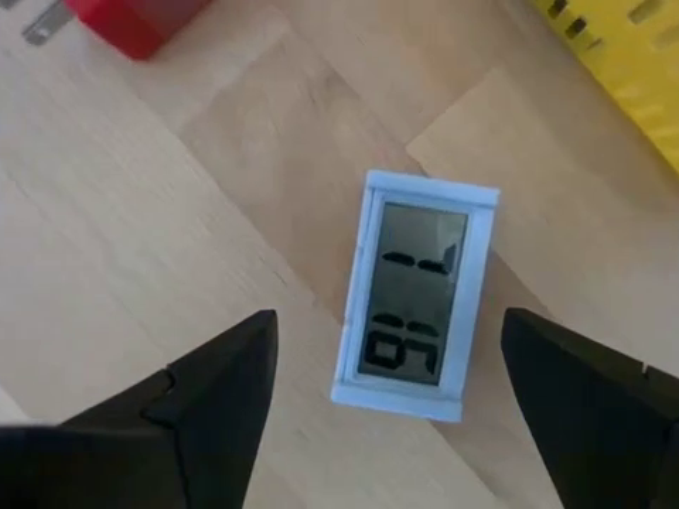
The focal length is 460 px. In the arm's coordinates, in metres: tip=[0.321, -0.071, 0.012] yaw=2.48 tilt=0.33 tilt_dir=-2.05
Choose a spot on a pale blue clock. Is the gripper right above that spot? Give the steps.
Pale blue clock: at (415, 294)
Where the gripper would land: (396, 319)
Error right in the picture ≈ 0.006 m
Error up in the picture ≈ 0.007 m
Picture right, in the arm's axes = (cos(yaw), sin(yaw)) = (cos(2.48), sin(2.48)) = (-0.789, 0.614)
Picture up, in the arm's axes = (-sin(yaw), cos(yaw)) = (-0.614, -0.789)
Move = error right × picture right + error up × picture up = 0.006 × (-0.789, 0.614) + 0.007 × (-0.614, -0.789) = (-0.009, -0.002) m
Target = tip + move = (0.321, -0.071) + (-0.009, -0.002) = (0.312, -0.073) m
Length of the move = √((-0.009)² + (-0.002)²) = 0.009 m
Lined up (within 0.02 m)? 0.009 < 0.02, so yes
